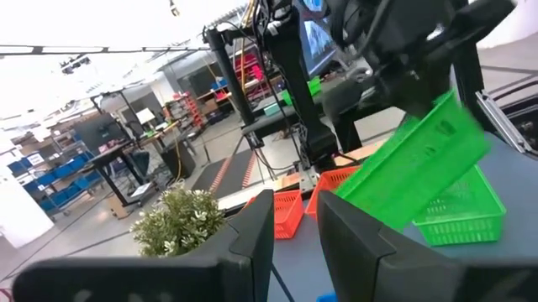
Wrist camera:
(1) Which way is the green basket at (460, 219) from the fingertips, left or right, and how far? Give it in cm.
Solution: 25.2 cm right.
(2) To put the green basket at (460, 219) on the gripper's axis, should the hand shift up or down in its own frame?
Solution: Down.
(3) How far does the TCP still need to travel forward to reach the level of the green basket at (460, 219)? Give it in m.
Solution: 0.226 m.
